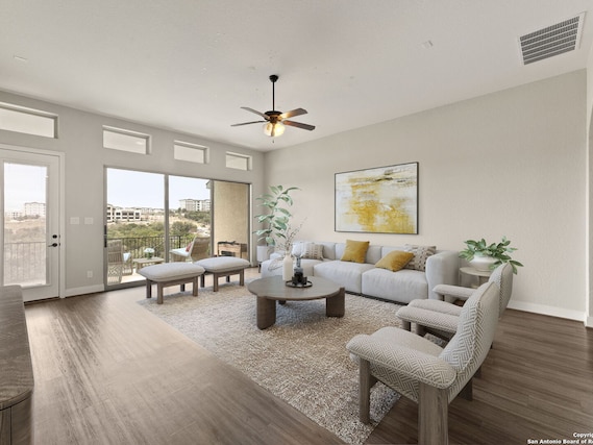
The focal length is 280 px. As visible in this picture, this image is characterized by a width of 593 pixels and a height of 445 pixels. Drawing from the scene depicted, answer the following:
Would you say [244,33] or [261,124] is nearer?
[244,33]

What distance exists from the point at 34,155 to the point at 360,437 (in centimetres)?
543

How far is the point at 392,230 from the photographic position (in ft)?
16.7

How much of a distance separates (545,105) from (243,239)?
19.9 feet

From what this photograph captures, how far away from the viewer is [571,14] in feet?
8.38

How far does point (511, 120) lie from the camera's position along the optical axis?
3995mm

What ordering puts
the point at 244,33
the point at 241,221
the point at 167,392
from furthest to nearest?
the point at 241,221 > the point at 244,33 > the point at 167,392

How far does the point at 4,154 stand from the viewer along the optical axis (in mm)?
3810

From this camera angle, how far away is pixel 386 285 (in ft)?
13.7

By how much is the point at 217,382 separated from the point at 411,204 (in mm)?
4069

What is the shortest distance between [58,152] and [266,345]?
4397 mm

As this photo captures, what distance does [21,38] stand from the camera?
2.65 m

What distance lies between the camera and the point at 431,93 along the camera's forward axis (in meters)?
4.09

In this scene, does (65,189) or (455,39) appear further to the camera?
(65,189)

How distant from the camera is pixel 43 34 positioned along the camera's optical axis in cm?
262

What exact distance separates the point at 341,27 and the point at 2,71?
4036 mm

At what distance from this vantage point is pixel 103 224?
4.73 metres

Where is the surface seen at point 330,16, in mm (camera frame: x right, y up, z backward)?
(296, 1813, -2484)

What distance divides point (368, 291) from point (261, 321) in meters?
1.97

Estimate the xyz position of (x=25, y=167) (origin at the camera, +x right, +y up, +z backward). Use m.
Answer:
(-4.07, 0.83, -4.02)

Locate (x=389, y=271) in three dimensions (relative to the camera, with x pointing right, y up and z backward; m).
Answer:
(1.41, -0.75, -4.37)

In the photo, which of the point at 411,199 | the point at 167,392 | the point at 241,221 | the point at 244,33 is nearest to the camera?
the point at 167,392

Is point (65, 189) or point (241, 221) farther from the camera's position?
point (241, 221)
